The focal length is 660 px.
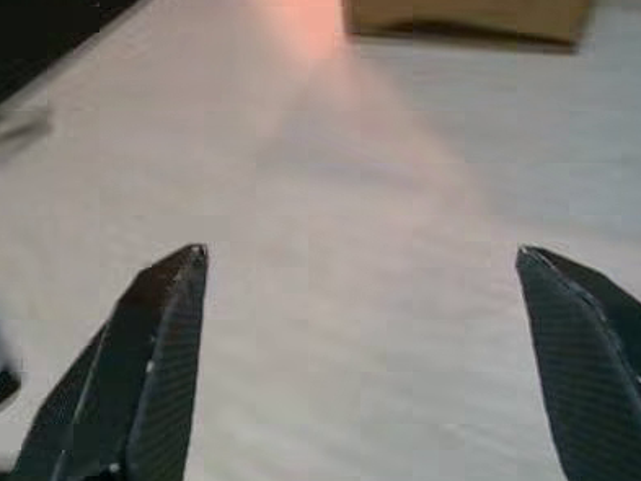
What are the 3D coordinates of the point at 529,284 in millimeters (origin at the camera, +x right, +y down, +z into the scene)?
(34, 7, 112)

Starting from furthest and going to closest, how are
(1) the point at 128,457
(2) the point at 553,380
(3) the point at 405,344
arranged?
(3) the point at 405,344 > (2) the point at 553,380 > (1) the point at 128,457

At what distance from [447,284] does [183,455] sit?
2.586 ft

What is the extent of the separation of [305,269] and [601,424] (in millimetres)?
807

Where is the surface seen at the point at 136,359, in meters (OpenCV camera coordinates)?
(-0.022, 0.014, 0.080)

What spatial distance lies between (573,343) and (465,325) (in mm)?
750

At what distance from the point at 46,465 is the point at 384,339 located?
769mm

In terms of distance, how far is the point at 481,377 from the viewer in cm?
78.5

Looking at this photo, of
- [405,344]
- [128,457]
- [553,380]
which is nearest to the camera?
[128,457]

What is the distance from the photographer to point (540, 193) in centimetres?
93.0

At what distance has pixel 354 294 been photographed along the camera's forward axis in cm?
86.2

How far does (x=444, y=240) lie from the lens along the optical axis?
0.90 meters

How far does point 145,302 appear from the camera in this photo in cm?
8.8

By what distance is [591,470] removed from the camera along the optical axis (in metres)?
0.09

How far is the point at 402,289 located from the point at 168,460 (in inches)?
30.93

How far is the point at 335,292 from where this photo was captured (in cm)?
86.6

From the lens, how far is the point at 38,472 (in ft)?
0.22

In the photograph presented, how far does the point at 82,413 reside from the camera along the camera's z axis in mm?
74

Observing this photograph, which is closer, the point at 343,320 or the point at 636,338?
the point at 636,338

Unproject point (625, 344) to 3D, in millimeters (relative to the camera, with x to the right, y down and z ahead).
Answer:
(36, 12, 81)

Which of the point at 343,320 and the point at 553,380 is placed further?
the point at 343,320
